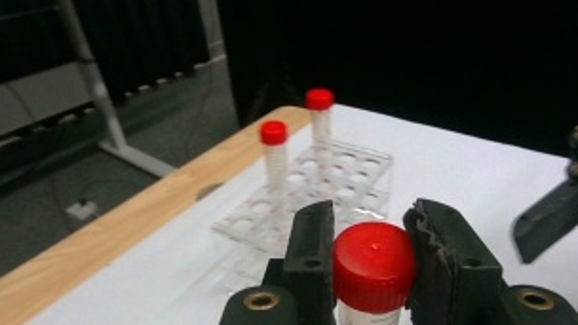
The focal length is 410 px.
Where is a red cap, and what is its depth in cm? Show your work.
Position in the image: (375, 261)
Edges: (374, 223), (374, 312)
Size in pixels = 312 − 223 = 89 px
Physical size ≈ 1.9 cm
Distance = focal length × physical size / size in pixels = 410 × 1.9 / 89 = 8.8 cm
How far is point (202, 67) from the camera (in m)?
2.538
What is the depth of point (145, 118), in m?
2.020
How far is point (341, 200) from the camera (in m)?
0.330
